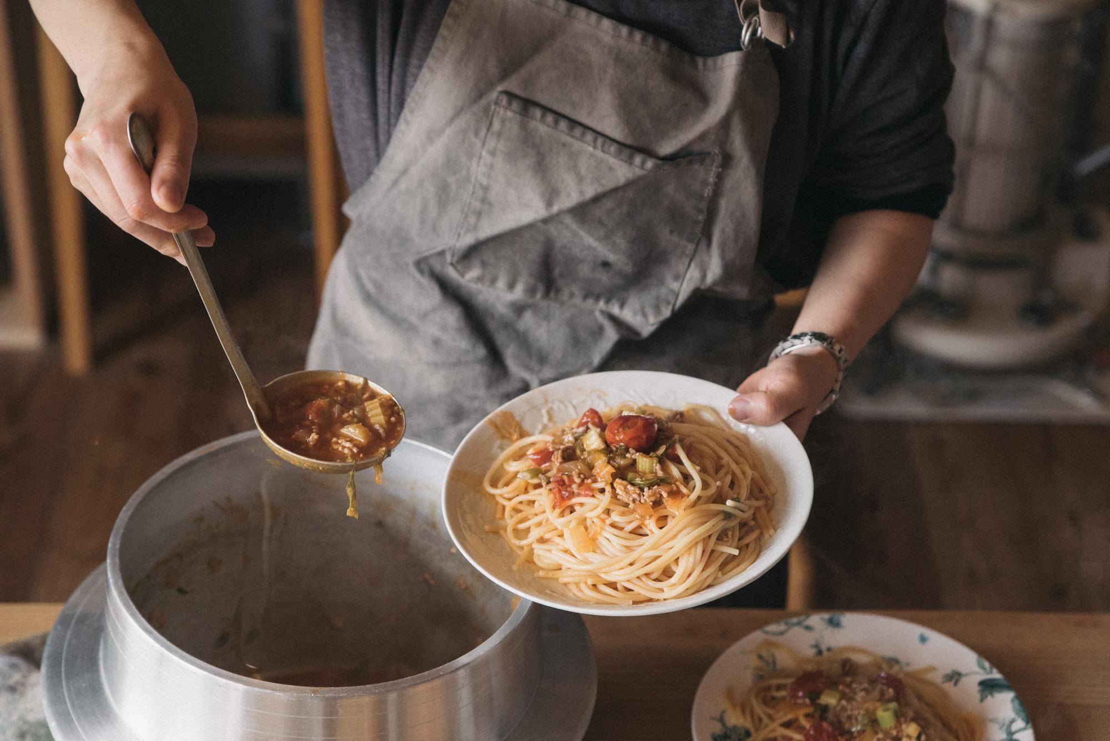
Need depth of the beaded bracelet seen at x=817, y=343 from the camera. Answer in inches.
44.2 inches
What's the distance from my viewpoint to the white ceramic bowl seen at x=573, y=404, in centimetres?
110.8 centimetres
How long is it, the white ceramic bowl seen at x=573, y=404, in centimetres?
22.7 centimetres
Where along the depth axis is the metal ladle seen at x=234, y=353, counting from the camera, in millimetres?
962 millimetres
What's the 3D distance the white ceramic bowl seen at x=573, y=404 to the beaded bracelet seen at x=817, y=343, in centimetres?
16.7 centimetres
